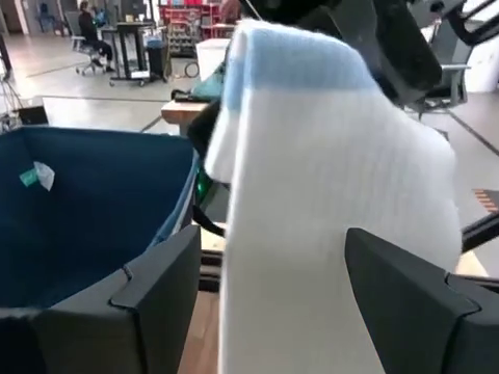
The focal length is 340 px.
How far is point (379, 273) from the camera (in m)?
0.084
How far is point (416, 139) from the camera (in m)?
0.114
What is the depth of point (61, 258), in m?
0.520
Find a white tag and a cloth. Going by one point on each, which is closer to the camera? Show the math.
White tag: pixel (45, 171), depth: about 47.8 cm
Cloth: pixel (333, 165), depth: about 10.8 cm
Comparison: 10.8 < 47.8
Answer: cloth
